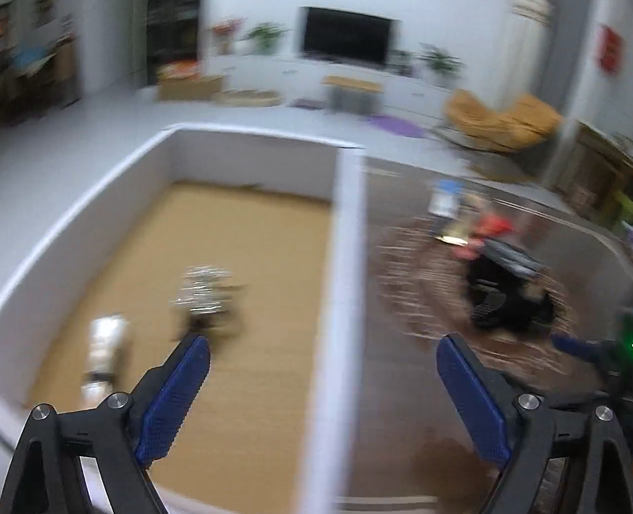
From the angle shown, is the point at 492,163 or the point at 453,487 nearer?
the point at 453,487

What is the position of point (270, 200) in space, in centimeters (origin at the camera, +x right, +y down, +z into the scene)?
(-8.1, -9.9, 53.4)

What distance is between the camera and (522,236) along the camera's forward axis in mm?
532

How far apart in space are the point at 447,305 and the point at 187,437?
346 mm

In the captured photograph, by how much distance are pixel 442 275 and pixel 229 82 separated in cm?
321.0

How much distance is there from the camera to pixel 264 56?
8.622 feet

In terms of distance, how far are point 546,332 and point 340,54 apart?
9.808ft

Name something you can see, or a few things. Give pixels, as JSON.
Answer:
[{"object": "white tray", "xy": [345, 257]}]

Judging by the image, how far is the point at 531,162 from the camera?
2.163 metres

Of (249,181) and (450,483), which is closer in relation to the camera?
(450,483)

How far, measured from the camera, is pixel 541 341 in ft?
1.132

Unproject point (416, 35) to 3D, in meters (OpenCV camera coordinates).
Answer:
(0.963, -2.139, 2.297)

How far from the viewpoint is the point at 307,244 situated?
46.2cm

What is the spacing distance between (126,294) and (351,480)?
337 millimetres

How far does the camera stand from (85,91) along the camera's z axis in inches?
103.69

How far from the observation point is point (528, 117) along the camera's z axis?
178.4 centimetres

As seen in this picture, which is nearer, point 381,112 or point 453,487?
point 453,487

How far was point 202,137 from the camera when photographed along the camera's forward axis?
1.639 feet
